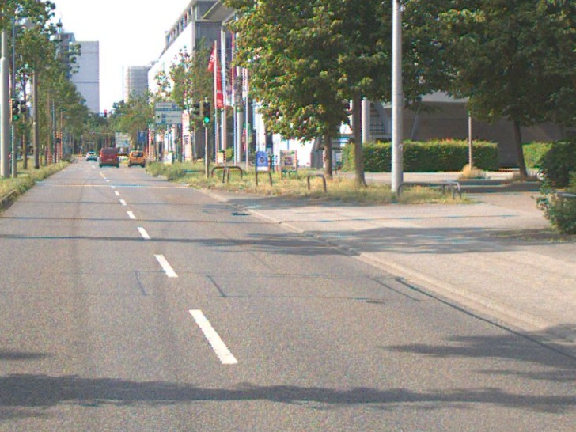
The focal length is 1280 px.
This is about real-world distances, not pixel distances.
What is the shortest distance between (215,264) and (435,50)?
78.7 ft

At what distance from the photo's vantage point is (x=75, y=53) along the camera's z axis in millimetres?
72544

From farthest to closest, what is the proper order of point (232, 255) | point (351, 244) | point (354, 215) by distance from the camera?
1. point (354, 215)
2. point (351, 244)
3. point (232, 255)

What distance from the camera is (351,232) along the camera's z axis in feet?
75.8

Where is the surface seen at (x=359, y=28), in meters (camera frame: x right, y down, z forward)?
(2.19, -5.45, 39.25)

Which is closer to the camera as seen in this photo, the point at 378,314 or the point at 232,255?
the point at 378,314

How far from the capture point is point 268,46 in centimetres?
3888

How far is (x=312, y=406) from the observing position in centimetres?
765

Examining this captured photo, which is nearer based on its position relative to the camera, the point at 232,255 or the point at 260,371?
the point at 260,371

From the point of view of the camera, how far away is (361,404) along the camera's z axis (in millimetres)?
7802

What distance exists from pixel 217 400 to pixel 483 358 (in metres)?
2.79

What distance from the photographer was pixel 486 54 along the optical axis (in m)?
42.3

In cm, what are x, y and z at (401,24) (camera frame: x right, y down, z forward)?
(341, -553, 3883)

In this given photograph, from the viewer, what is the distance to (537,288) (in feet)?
46.7

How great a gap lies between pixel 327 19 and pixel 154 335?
28024 millimetres

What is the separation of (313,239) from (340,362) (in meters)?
12.2

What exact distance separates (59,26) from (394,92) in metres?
26.4

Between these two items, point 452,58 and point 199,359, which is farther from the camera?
point 452,58

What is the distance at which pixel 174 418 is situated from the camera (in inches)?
284

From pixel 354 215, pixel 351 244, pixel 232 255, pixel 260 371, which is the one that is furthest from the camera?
pixel 354 215

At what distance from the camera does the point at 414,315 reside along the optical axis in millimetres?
12192

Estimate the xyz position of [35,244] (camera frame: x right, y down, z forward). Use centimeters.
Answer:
(-385, 43, 1926)

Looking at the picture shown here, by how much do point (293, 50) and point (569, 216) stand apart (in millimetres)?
19129
